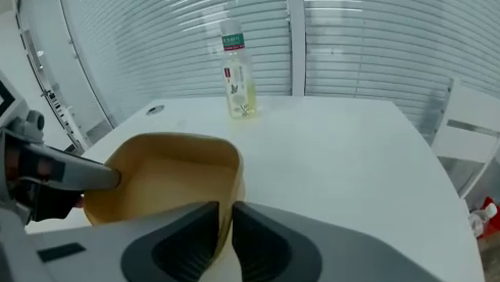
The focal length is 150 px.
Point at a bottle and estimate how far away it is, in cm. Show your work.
Position in the image: (237, 80)
Endpoints: (230, 20), (244, 116)
Size in pixels = sqrt((244 - 230)^2 + (116 - 20)^2) = 97 px
True size ≈ 18.6 cm
Distance = focal length * true size / size in pixels = 150 * 18.6 / 97 = 28.8 cm
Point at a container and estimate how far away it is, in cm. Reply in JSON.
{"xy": [170, 173], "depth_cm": 17.8}
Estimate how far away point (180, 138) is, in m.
0.167
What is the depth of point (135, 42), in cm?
47.4
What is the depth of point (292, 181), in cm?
19.1
